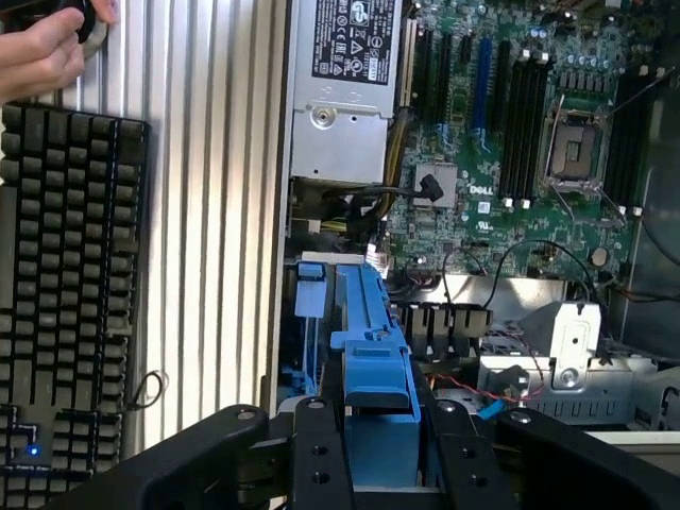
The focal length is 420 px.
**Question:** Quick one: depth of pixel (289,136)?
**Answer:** Approximately 10.6 in.

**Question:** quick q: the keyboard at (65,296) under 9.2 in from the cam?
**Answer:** No.

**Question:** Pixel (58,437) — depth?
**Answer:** Approximately 16.3 in.

